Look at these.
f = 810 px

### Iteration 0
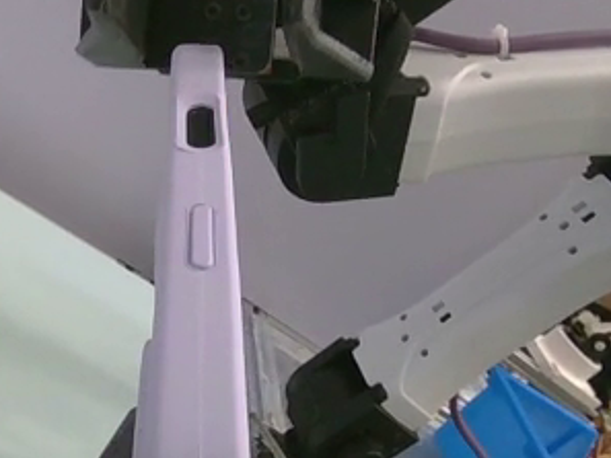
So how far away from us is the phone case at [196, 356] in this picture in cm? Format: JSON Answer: {"value_cm": 10.1}

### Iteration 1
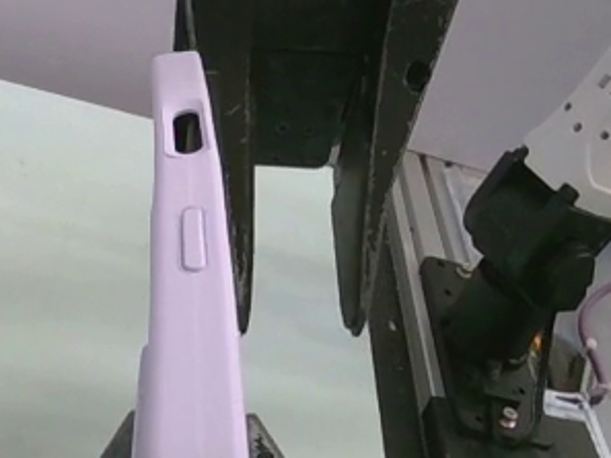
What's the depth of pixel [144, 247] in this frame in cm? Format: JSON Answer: {"value_cm": 60.1}
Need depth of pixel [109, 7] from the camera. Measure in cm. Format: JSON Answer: {"value_cm": 78.7}
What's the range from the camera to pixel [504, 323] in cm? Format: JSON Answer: {"value_cm": 58.1}
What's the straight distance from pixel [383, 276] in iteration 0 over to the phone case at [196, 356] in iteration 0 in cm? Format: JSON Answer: {"value_cm": 80.6}

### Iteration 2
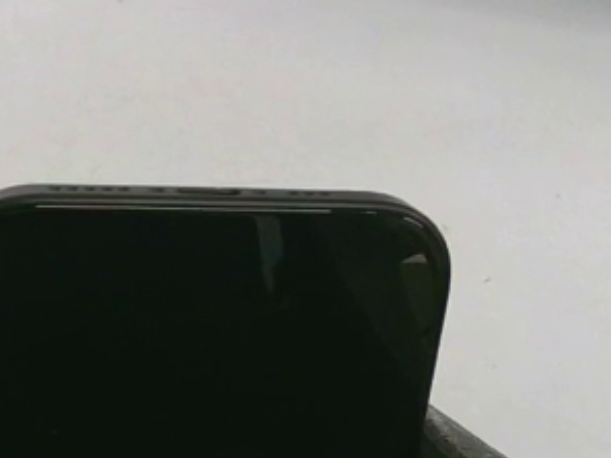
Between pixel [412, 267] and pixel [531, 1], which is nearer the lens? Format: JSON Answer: {"value": "pixel [412, 267]"}
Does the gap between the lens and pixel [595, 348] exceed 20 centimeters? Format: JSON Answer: {"value": true}
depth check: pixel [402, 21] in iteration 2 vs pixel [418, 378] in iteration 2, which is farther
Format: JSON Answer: {"value": "pixel [402, 21] in iteration 2"}
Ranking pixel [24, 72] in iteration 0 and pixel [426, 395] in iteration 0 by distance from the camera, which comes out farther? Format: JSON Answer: {"value": "pixel [24, 72] in iteration 0"}
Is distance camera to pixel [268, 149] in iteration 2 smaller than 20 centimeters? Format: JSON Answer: {"value": false}
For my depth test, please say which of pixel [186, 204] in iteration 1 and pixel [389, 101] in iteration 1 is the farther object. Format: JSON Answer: {"value": "pixel [389, 101] in iteration 1"}
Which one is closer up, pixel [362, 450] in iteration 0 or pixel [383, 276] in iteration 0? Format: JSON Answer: {"value": "pixel [362, 450] in iteration 0"}
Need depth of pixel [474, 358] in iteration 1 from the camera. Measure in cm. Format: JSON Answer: {"value_cm": 59.1}
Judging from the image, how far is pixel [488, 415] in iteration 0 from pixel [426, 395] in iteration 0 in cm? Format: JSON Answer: {"value_cm": 39.3}
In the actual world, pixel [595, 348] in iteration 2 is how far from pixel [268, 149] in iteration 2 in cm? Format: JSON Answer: {"value_cm": 13.9}
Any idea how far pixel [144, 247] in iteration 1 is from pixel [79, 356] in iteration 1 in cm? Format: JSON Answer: {"value_cm": 13.6}
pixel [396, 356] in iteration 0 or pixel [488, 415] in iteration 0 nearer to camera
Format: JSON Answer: {"value": "pixel [396, 356] in iteration 0"}
